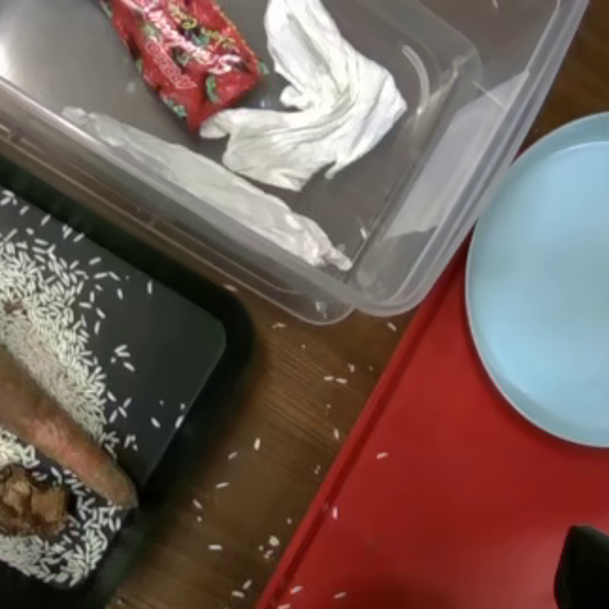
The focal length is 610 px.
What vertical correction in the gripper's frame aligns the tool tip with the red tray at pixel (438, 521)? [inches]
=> 6.8 inches down
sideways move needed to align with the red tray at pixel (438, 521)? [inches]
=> 3.9 inches right
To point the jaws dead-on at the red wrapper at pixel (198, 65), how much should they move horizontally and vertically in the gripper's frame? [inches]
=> 1.3 inches left, then 2.4 inches up
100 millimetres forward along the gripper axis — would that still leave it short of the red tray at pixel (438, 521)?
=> Yes
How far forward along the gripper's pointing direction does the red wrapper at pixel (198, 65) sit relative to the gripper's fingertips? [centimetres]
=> Around 27.0 centimetres
